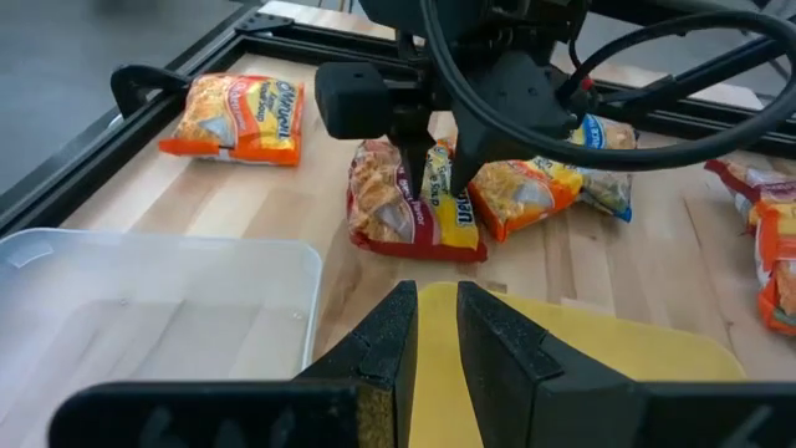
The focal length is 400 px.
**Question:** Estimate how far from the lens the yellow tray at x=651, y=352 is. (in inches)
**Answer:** 11.6 in.

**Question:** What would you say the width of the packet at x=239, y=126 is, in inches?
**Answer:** 4.2 in.

